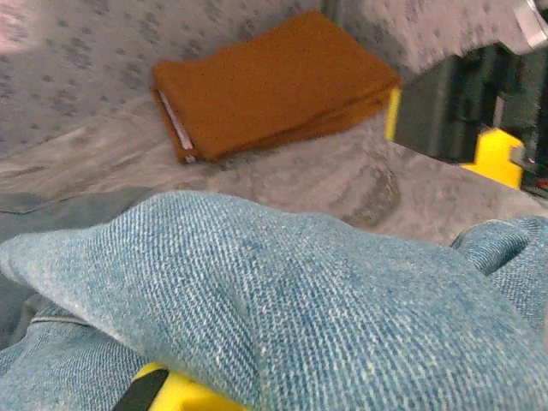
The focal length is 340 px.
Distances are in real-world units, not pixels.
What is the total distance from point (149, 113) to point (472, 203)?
1.723 ft

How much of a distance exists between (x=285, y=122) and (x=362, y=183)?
14.9 cm

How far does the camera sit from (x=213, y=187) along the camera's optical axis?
487mm

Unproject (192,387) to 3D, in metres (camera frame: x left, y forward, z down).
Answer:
(0.015, 0.058, 0.032)

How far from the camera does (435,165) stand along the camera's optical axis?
0.502 m

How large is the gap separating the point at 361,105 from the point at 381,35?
206 millimetres

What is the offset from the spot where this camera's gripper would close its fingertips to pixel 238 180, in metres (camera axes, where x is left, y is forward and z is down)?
(0.059, 0.399, -0.073)

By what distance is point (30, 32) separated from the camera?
0.450m

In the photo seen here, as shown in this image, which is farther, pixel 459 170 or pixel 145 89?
pixel 145 89

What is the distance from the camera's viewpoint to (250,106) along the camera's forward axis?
52.2cm

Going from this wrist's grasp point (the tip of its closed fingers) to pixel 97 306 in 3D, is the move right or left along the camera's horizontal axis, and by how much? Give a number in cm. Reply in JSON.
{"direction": "left", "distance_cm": 4.3}

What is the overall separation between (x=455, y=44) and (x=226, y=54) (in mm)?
378

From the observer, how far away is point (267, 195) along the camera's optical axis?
18.80 inches

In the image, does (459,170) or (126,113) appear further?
(126,113)

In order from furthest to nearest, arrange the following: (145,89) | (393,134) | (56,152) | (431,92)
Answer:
(145,89)
(56,152)
(393,134)
(431,92)

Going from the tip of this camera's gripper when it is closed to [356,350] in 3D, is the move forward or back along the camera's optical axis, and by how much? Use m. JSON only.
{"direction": "back", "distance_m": 0.037}

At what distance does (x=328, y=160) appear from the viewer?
1.674 ft

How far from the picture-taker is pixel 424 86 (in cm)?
19.8

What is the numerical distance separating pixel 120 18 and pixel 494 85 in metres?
0.525

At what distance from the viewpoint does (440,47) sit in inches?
22.02

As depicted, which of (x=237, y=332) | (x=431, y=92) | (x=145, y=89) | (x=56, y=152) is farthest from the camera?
(x=145, y=89)

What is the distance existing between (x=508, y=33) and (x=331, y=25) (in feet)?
0.991

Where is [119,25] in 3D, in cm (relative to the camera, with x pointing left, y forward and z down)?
(24.2, 50.6, -27.5)

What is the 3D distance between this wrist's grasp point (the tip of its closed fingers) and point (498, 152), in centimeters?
26.3

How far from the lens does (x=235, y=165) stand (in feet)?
1.665

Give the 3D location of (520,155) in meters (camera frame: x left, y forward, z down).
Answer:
(-0.130, 0.179, -0.027)

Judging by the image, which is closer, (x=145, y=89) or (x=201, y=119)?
(x=201, y=119)
